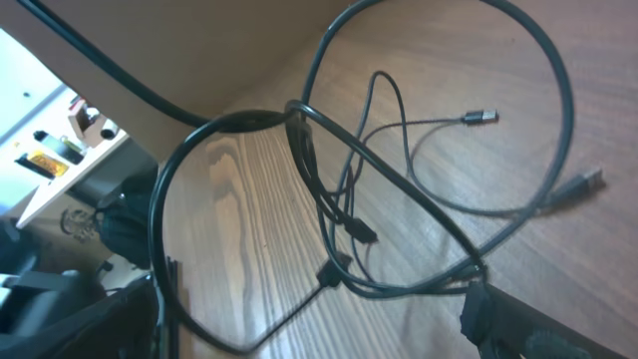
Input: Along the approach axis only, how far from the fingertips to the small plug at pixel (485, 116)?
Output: 0.267 m
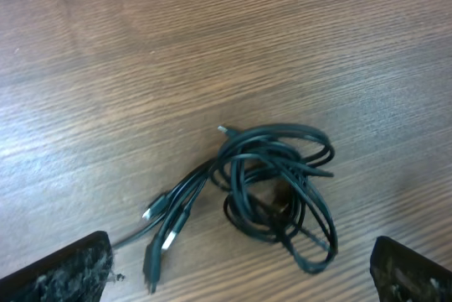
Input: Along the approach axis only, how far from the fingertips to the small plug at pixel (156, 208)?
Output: 0.092 m
